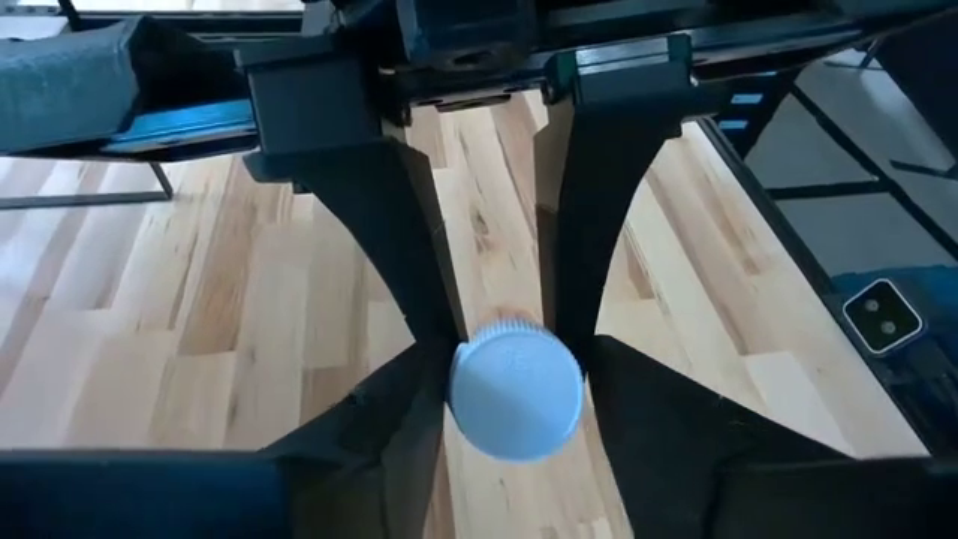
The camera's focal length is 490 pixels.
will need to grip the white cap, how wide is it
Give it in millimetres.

26 mm

